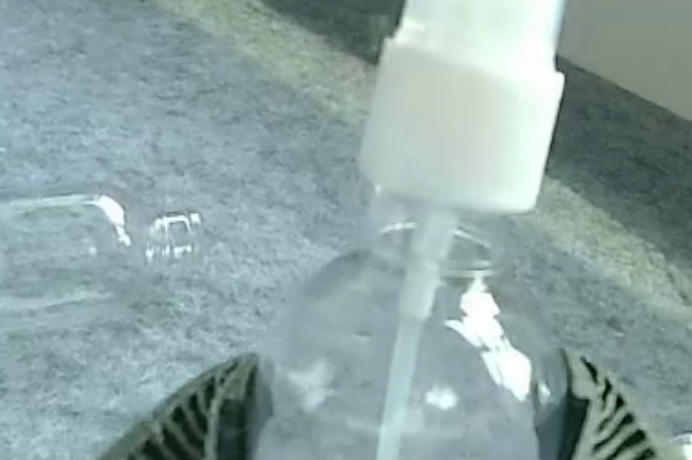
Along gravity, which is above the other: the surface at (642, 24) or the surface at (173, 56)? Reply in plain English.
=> The surface at (642, 24) is higher.
